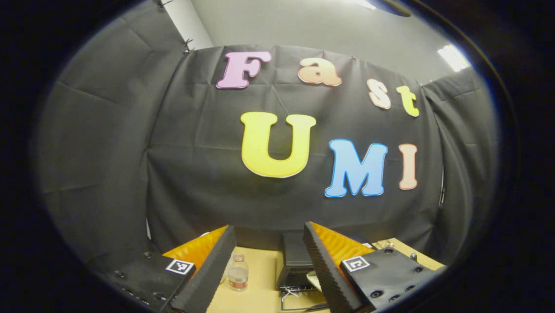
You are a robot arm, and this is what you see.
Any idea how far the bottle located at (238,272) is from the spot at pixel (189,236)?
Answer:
540 mm
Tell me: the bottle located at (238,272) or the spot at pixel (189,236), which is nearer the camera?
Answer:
the bottle located at (238,272)
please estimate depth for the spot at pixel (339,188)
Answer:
704 mm
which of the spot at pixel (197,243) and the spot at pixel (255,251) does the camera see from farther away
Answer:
the spot at pixel (255,251)
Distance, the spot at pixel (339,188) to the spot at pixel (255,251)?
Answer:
549 mm
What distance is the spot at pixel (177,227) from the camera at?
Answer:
649 mm
